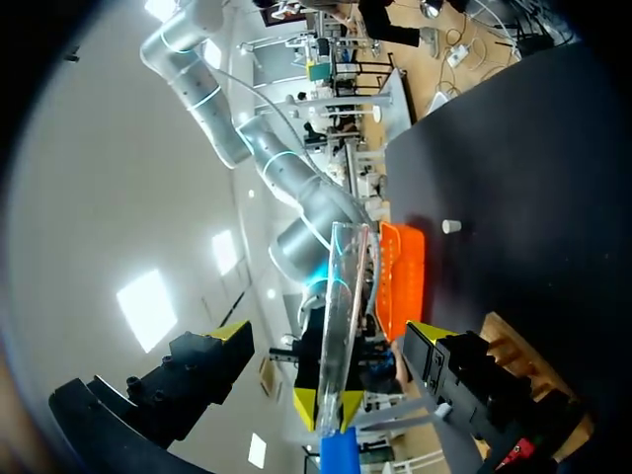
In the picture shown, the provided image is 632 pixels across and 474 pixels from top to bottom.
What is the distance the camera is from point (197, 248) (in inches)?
91.57

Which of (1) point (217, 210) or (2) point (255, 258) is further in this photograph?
(2) point (255, 258)

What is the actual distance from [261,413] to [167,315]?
2807 mm

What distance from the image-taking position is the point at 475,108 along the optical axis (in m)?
0.175

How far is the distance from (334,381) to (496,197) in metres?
0.265

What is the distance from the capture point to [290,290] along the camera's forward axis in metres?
5.815

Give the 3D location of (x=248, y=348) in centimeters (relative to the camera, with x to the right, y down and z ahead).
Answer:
(-4.0, 5.2, 9.4)

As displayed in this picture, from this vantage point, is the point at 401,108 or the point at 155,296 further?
the point at 401,108

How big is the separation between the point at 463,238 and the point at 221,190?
3.555 m

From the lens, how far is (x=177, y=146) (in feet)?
6.113

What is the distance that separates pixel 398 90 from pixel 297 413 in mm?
5993

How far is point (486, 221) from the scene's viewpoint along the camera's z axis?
0.219m

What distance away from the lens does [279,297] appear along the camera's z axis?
17.953ft

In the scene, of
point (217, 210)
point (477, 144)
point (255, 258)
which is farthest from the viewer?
point (255, 258)

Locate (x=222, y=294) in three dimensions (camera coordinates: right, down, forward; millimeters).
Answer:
(-1530, 708, 2790)

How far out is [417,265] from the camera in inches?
17.12

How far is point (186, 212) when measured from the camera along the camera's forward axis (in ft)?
6.964
